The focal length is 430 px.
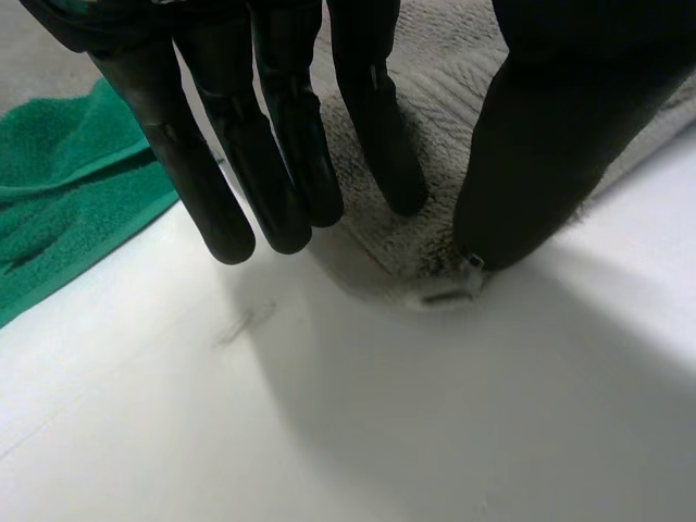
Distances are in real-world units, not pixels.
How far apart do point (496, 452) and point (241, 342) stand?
0.091m

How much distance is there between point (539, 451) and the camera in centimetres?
10.1

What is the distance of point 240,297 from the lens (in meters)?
0.167

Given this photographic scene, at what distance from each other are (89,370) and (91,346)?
1.4cm

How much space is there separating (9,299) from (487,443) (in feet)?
0.926

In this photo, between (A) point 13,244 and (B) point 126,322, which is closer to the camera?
(B) point 126,322

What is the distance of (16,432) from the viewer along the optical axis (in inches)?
6.98

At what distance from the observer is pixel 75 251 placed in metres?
0.248

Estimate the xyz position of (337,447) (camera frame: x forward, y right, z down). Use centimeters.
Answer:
(11.7, -0.3, 5.0)

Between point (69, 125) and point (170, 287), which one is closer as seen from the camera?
point (170, 287)

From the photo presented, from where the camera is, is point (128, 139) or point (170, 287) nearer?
point (170, 287)

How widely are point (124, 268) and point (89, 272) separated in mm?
29

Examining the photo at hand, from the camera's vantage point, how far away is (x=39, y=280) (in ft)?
0.828

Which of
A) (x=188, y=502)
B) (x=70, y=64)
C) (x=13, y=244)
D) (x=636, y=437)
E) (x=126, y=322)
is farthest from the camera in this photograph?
(x=70, y=64)

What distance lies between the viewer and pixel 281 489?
0.116 m

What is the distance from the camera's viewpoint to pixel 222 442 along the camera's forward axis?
0.132 m

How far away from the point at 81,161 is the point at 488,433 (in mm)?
292

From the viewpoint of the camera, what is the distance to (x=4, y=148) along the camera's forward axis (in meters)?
0.274

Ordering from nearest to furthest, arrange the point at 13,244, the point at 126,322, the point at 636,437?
the point at 636,437, the point at 126,322, the point at 13,244

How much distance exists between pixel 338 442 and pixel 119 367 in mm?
108

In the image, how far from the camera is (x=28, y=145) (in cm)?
28.2

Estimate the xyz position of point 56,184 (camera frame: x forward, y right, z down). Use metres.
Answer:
(0.271, -0.188, -0.052)

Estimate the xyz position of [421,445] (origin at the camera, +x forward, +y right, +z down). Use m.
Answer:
(0.110, 0.019, 0.047)
